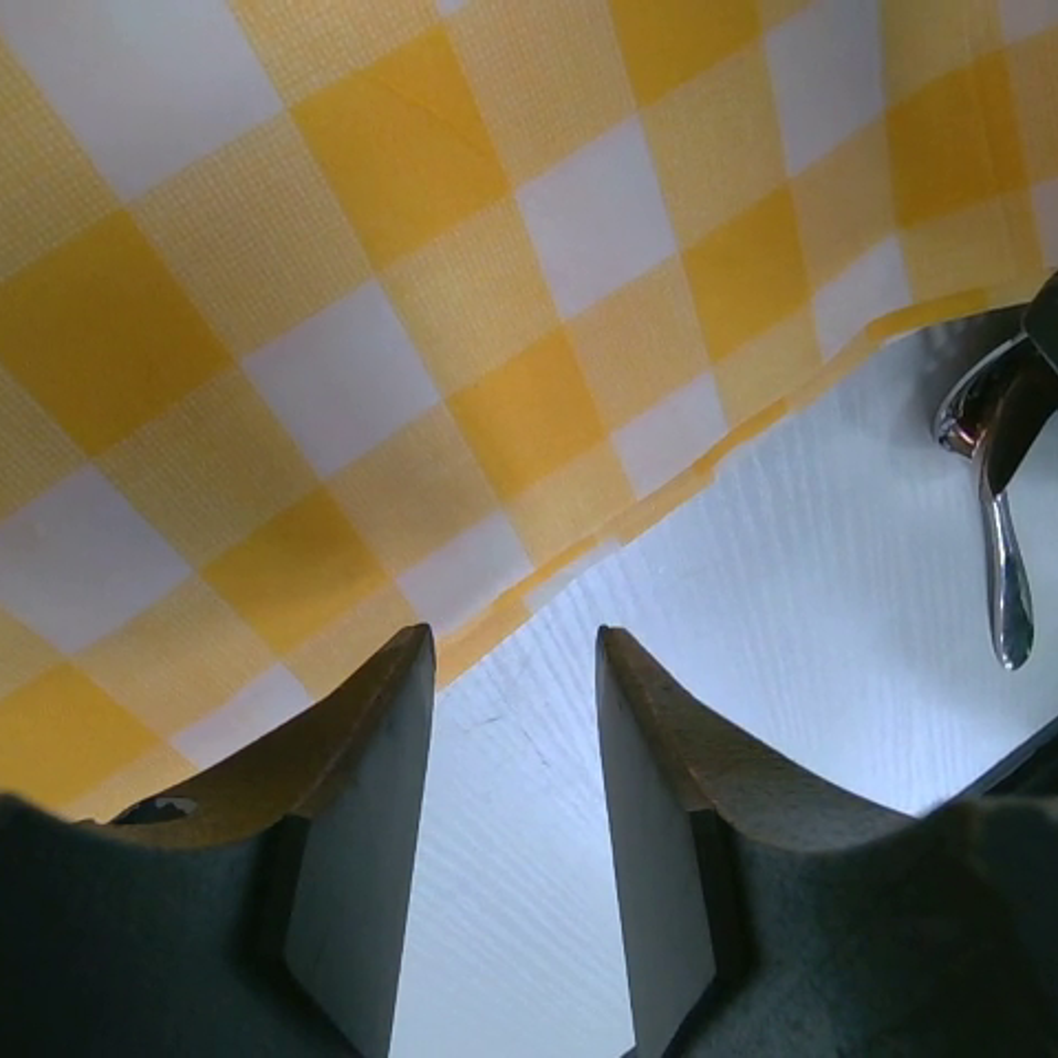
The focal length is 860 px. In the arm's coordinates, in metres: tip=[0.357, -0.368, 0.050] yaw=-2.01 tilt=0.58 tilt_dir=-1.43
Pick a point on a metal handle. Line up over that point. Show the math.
Metal handle: at (1008, 589)
Spot straight below the gripper: (444, 579)
Offset right in the picture ≈ 0.202 m
Offset up in the picture ≈ -0.070 m
Picture right, in the arm's axes = (cos(yaw), sin(yaw)) = (cos(-2.01), sin(-2.01)) = (-0.425, -0.905)
Picture up, in the arm's axes = (-sin(yaw), cos(yaw)) = (0.905, -0.425)
Move = offset right * picture right + offset up * picture up = 0.202 * (-0.425, -0.905) + (-0.070) * (0.905, -0.425) = (-0.149, -0.153) m
Target = tip + move = (0.357, -0.368) + (-0.149, -0.153) = (0.208, -0.521) m
Length of the move = sqrt((-0.149)^2 + (-0.153)^2) = 0.214 m
Lined up already (within 0.02 m)? 0.214 >= 0.02, so no
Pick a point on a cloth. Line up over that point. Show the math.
Cloth: at (263, 331)
Spot straight below the gripper: (444, 579)
Offset right in the picture ≈ -0.026 m
Offset up in the picture ≈ 0.054 m
Picture right, in the arm's axes = (cos(yaw), sin(yaw)) = (cos(-2.01), sin(-2.01)) = (-0.425, -0.905)
Picture up, in the arm's axes = (-sin(yaw), cos(yaw)) = (0.905, -0.425)
Move = offset right * picture right + offset up * picture up = -0.026 * (-0.425, -0.905) + 0.054 * (0.905, -0.425) = (0.060, 0.001) m
Target = tip + move = (0.357, -0.368) + (0.060, 0.001) = (0.417, -0.367) m
Length of the move = sqrt(0.060^2 + 0.001^2) = 0.060 m
Lined up already (within 0.02 m)? 0.060 >= 0.02, so no
